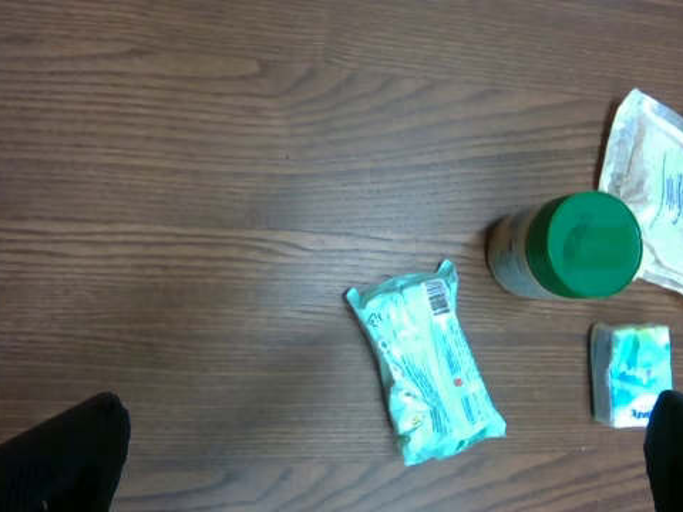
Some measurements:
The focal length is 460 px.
Q1. How much distance separates the camera from the spot at (382, 219)? Answer in centimetres. Number only.
A1. 34

Q2. Can you tell how far the spot at (430, 154) is from the camera? Answer in centimetres. Number only.
A2. 35

Q3. How far away from the viewer does the spot at (541, 236) sit? Answer in centimetres. Number only.
A3. 27

Q4. what is distance of the spot at (679, 138) to the camera
Answer in centimetres. Number only.
A4. 35

Q5. What is the distance between the camera and the spot at (54, 272)? Answer in centimetres. Number only.
A5. 31

Q6. So is the spot at (108, 344) further from the camera than 70 centimetres, would you say?
A6. nope

